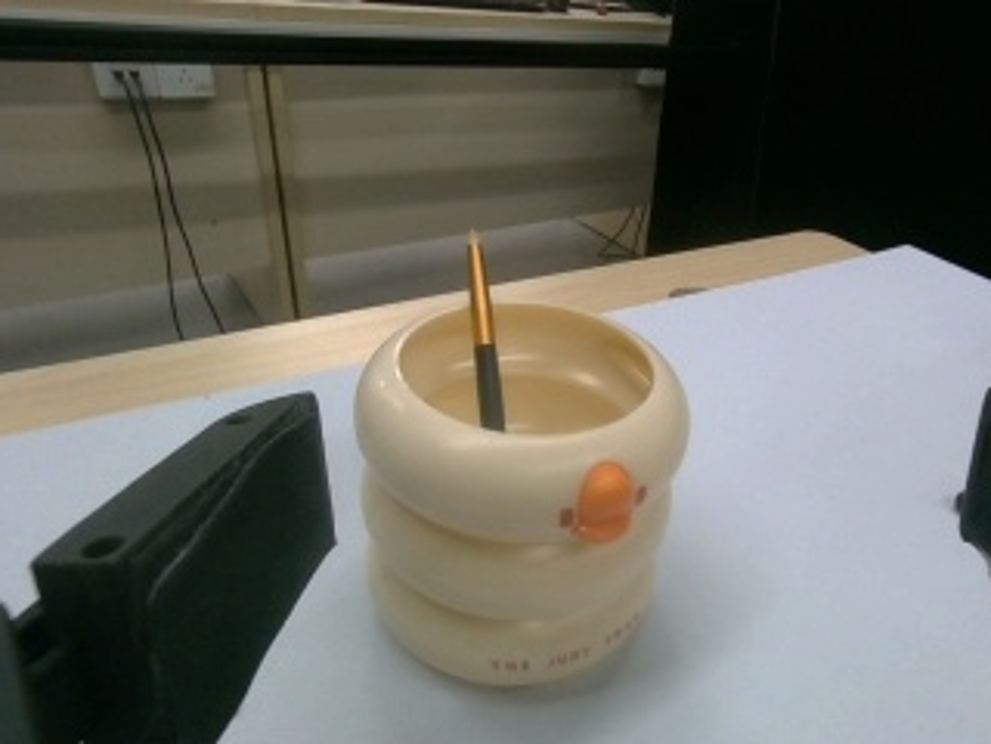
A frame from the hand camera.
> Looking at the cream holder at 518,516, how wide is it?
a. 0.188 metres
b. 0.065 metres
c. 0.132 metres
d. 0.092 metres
d
